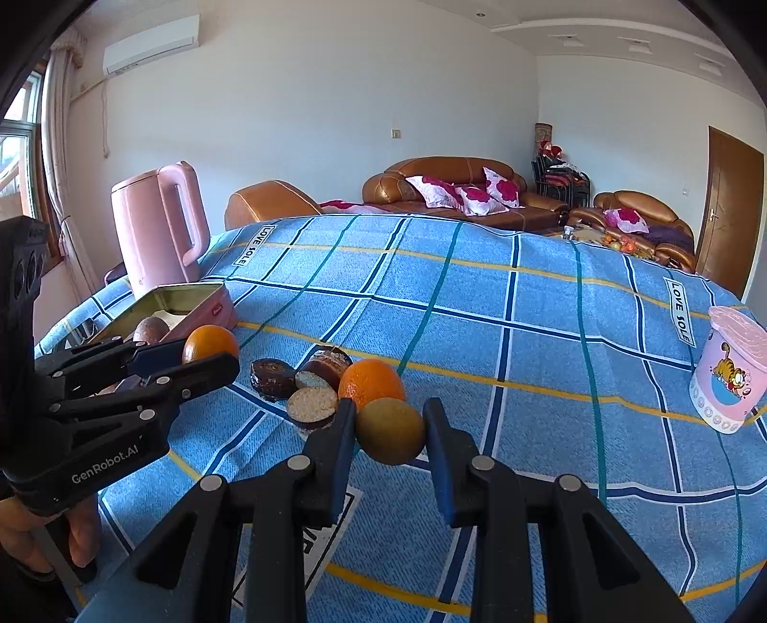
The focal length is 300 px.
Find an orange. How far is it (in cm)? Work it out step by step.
Location: (368, 379)
Endpoints: (338, 391), (398, 376)
Size in pixels = √((398 - 338)² + (391 - 376)²) = 62 px
Actual size ≈ 3.6 cm
Distance from the camera = focal length · actual size / size in pixels = 300 · 3.6 / 62 = 17.4 cm
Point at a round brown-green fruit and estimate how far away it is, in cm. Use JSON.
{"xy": [389, 429], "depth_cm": 10.1}
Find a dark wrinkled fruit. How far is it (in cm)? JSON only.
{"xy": [273, 377], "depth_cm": 19.1}
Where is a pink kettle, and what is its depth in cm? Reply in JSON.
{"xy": [161, 221], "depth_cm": 33.1}
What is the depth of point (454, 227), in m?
0.354
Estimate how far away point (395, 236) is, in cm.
36.6
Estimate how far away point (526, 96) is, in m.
2.750
